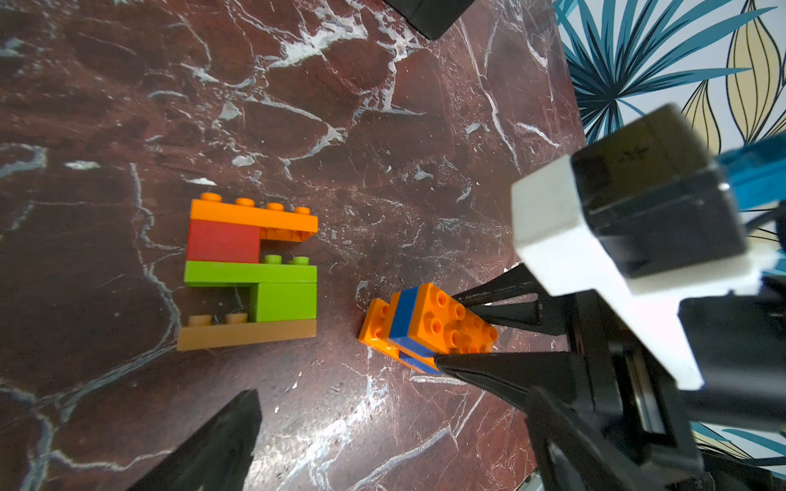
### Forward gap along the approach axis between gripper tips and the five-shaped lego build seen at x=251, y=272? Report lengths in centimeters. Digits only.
6

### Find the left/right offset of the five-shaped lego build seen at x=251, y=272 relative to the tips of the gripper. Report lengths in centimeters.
7 to the left

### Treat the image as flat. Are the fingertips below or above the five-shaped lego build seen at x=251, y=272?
below

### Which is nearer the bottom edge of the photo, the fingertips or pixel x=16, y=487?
pixel x=16, y=487

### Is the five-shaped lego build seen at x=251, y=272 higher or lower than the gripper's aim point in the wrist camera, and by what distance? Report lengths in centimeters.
1 up

